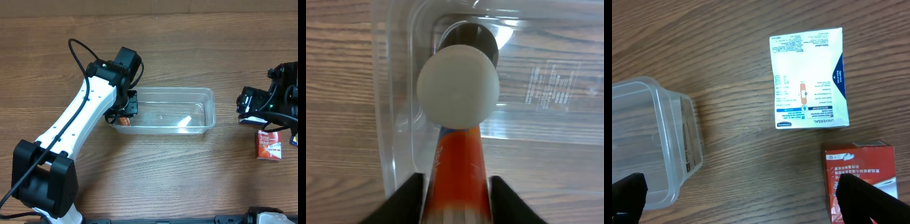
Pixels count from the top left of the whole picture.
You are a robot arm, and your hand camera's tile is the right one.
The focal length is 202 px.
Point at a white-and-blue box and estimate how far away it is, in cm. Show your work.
Location: (809, 78)
Edges: (805, 31), (812, 127)
Apparent span = √((812 - 805)² + (127 - 31)²) = 96 px
Real span ≈ 10.8 cm
Distance = focal length × real span / apparent span = 202 × 10.8 / 96 = 22.7 cm
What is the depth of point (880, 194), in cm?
6.9
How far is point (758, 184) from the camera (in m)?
0.28
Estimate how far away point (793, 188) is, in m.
0.27
